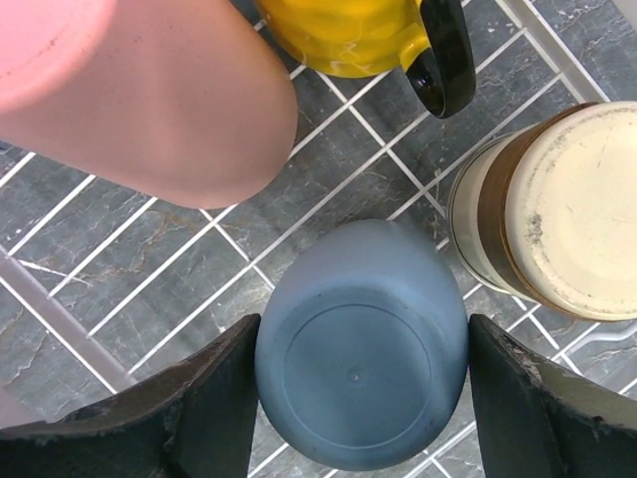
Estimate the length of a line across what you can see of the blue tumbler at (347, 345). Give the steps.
Actual span ≈ 5.5 cm
Edge pixels: (257, 345), (466, 345)
Span in pixels = 466 − 257 = 209 px
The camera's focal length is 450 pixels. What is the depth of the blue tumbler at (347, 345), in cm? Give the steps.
Depth = focal length × actual span / span in pixels = 450 × 5.5 / 209 = 11.8 cm
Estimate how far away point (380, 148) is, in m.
0.25
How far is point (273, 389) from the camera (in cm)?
11.4
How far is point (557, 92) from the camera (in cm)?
25.0
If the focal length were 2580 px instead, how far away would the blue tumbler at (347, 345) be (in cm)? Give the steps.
Depth = focal length × actual span / span in pixels = 2580 × 5.5 / 209 = 67.9 cm
